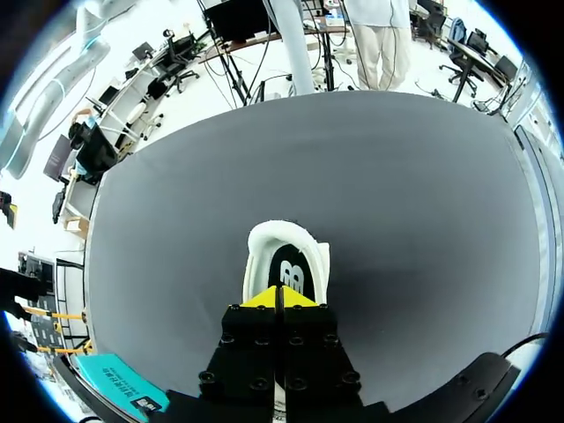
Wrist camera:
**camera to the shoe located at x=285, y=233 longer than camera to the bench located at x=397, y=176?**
no

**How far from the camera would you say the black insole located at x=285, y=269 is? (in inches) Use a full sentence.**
Looking through the camera, the black insole located at x=285, y=269 is about 7.7 inches away.

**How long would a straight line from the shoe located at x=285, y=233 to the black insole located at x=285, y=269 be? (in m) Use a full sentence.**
The vector from the shoe located at x=285, y=233 to the black insole located at x=285, y=269 has a length of 0.065 metres.

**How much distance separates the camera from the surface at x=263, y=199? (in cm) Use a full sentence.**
The camera is separated from the surface at x=263, y=199 by 28.9 centimetres.

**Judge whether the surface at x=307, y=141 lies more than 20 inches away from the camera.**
no

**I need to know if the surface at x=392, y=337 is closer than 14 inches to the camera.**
yes

